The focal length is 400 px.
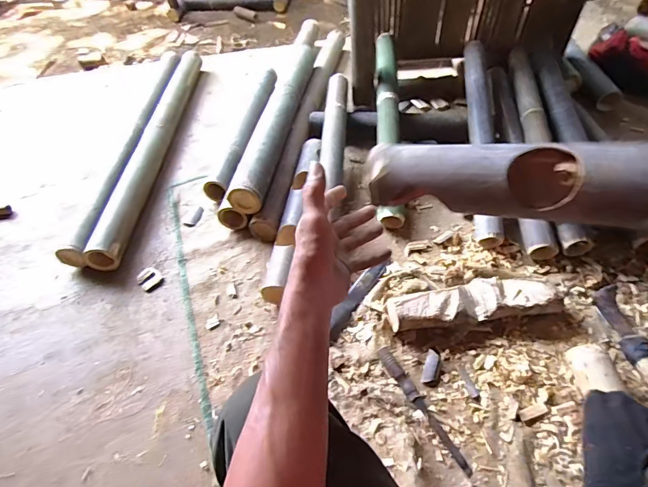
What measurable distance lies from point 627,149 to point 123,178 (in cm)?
106.3

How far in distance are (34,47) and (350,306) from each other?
241.9cm

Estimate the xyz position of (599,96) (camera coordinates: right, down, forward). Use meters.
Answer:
(0.814, -0.433, 1.172)

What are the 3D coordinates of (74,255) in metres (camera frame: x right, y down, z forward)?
(-0.571, 0.028, 0.926)

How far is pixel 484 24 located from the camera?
122.7cm

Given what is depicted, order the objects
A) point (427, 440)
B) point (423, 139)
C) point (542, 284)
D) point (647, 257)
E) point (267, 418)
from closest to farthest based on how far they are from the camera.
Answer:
point (267, 418)
point (427, 440)
point (542, 284)
point (647, 257)
point (423, 139)

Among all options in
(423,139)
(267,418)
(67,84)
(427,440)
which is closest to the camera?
(267,418)

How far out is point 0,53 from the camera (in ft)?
7.068

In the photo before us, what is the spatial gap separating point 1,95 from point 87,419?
1.485 m

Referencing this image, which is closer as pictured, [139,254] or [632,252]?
[632,252]

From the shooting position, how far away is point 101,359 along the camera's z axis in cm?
80.9

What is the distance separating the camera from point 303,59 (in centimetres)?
127.9

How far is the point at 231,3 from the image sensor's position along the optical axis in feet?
7.683

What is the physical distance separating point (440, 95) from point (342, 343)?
0.888 metres

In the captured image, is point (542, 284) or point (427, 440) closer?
point (427, 440)

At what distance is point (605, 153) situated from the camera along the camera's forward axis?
1.171 ft

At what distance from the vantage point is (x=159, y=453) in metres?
0.685

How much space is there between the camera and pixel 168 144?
1238mm

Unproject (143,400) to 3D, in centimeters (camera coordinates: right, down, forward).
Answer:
(-33.7, 29.4, 75.0)

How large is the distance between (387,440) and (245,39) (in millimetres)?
2116

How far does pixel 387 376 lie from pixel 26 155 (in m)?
1.288

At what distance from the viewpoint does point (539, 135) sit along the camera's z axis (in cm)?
96.0
